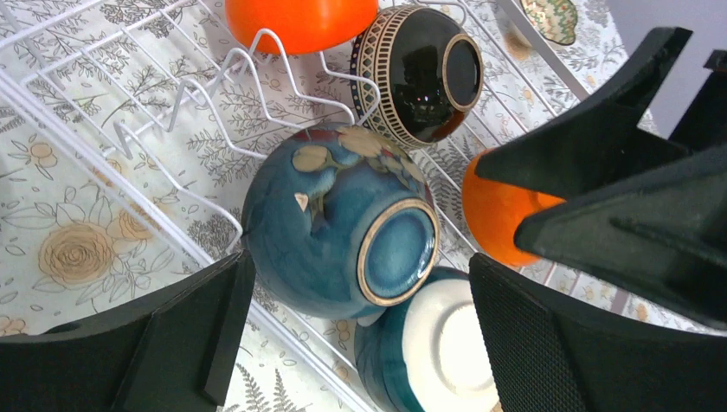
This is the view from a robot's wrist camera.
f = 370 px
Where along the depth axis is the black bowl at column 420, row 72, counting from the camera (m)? Approx. 0.25 metres
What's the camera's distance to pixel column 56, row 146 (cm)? Approx. 24 centimetres
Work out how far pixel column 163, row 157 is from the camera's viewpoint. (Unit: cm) Approx. 27 centimetres
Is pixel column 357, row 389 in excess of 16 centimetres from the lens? Yes
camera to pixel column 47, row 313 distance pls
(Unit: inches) Approx. 9 inches
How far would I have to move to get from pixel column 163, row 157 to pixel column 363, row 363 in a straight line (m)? Approx. 0.20 metres
